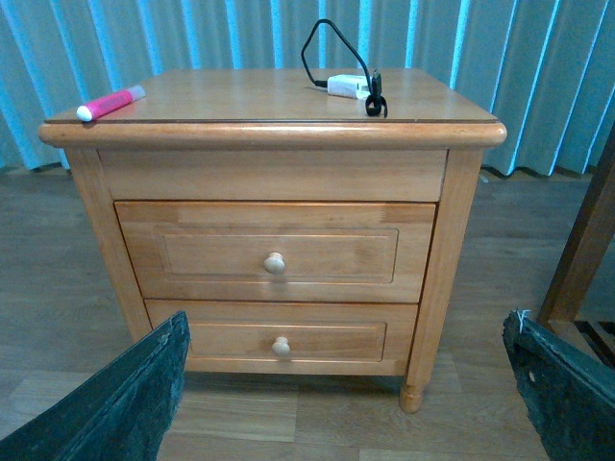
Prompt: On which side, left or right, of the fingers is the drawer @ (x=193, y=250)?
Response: left

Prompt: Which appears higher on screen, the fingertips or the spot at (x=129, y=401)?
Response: the fingertips

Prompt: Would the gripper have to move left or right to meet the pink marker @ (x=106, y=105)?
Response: left

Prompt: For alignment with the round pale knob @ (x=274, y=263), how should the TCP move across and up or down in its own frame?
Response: left: 4.9 cm; down: 19.0 cm

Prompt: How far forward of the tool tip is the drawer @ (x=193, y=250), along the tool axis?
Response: 32.2 cm

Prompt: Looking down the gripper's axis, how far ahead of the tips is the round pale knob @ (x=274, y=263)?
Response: 30.5 cm

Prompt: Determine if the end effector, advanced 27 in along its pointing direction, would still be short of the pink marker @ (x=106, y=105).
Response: no

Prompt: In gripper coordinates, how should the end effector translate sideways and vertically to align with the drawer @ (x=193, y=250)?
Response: left: 15.0 cm; down: 18.2 cm

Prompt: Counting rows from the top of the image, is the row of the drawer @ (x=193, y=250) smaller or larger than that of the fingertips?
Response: smaller

